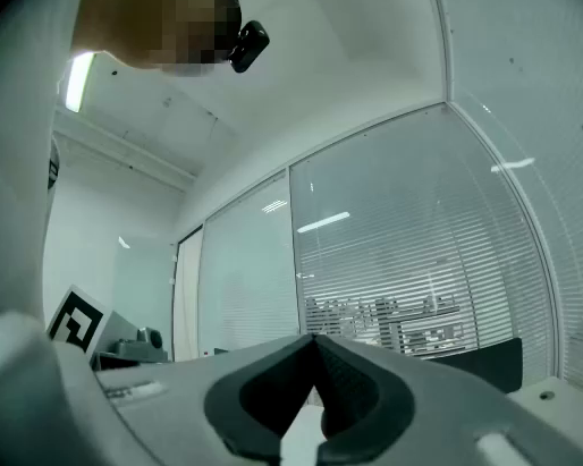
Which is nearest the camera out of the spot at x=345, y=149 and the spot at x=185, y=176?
spot at x=345, y=149
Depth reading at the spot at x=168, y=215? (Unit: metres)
2.26
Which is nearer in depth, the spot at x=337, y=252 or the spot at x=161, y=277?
spot at x=337, y=252
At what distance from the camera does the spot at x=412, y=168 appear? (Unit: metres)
0.74
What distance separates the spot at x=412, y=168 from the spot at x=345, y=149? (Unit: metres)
0.45
